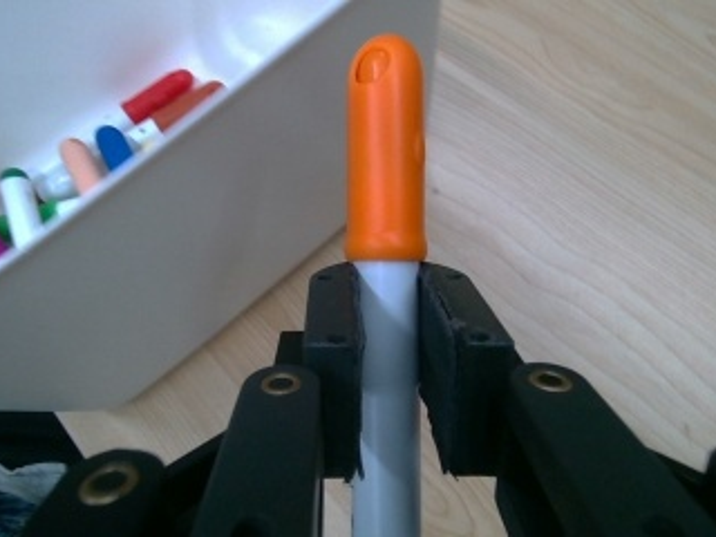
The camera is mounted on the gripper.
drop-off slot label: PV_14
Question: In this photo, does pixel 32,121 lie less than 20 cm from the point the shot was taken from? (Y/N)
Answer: N

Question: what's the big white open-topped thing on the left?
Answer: a storage bin

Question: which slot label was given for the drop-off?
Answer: PV_14

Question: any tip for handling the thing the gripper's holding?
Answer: Hold it by the white barrel rather than the orange cap so the cap doesn't pull off.

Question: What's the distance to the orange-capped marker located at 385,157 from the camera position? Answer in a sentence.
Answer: The camera is 9.2 cm from the orange-capped marker located at 385,157.

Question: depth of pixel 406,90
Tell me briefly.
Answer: About 9.2 cm.

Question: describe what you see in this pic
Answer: A black gripper holds a white marker with an orange cap above a light wood-grain surface, next to a white bin with more colored markers in it.

